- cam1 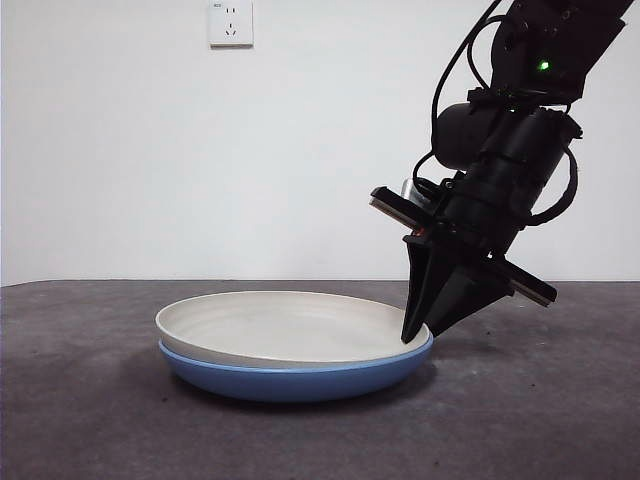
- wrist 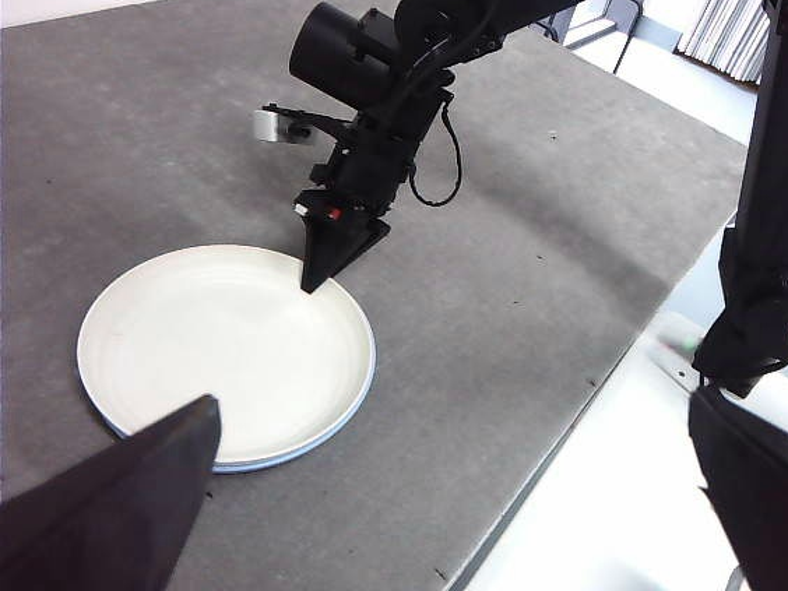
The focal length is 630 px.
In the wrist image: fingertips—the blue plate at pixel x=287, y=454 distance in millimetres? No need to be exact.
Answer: 352 mm
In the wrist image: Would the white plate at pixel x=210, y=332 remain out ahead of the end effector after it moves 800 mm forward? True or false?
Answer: False
